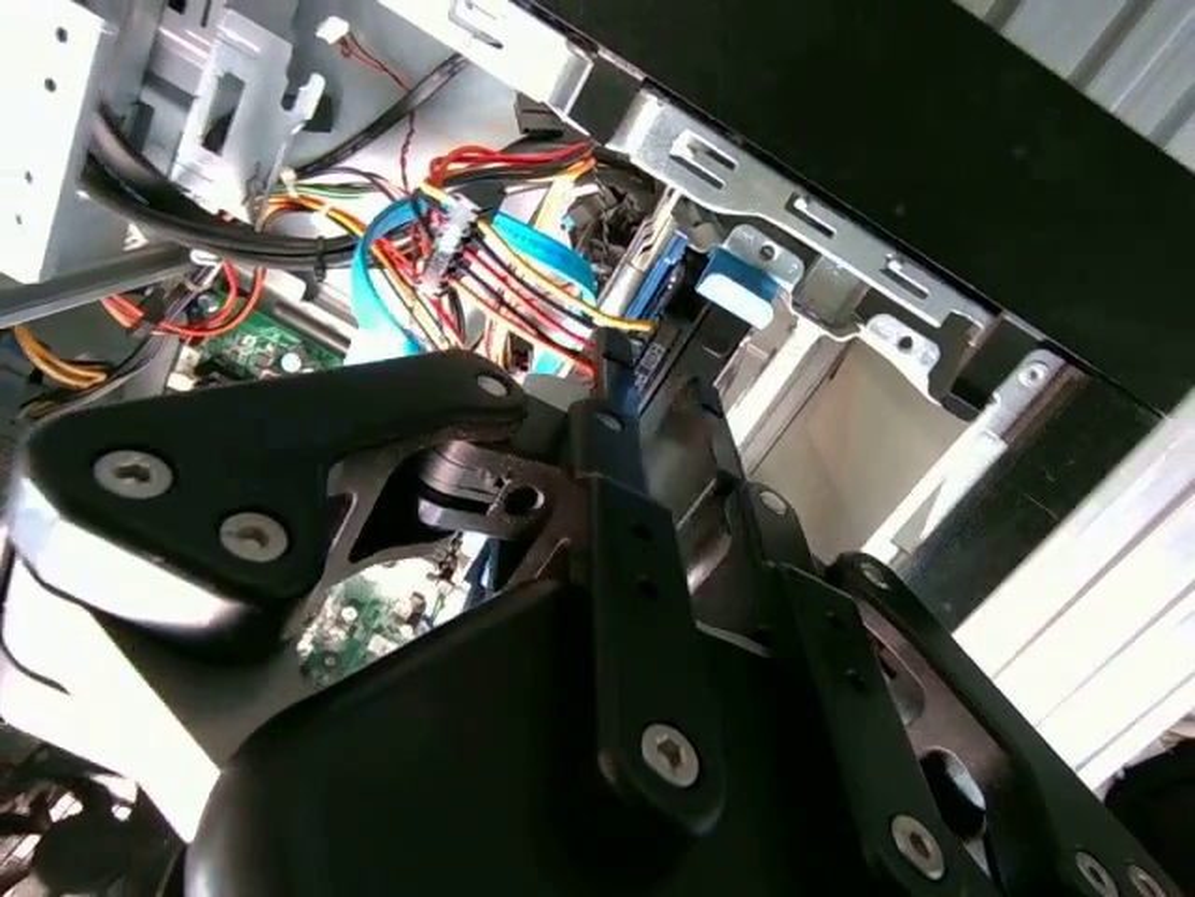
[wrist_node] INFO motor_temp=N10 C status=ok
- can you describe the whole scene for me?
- a black gripper with visible screws fills the lower part of the view, over the inside of an open metal computer case. there are red, orange, yellow and black wires, a flat light blue cable and bits of green circuit board. a black panel runs across the upper right, with a pale ridged surface outside the case.
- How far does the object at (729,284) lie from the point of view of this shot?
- 0.153 meters
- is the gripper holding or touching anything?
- hard to tell, its fingertips are down among the wires and parts
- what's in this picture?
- a black robotic gripper is reaching into an open computer case full of colorful wires and metal brackets.
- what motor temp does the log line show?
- the log shows a motor temp of N10 C.
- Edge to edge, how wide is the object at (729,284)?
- 0.010 meters
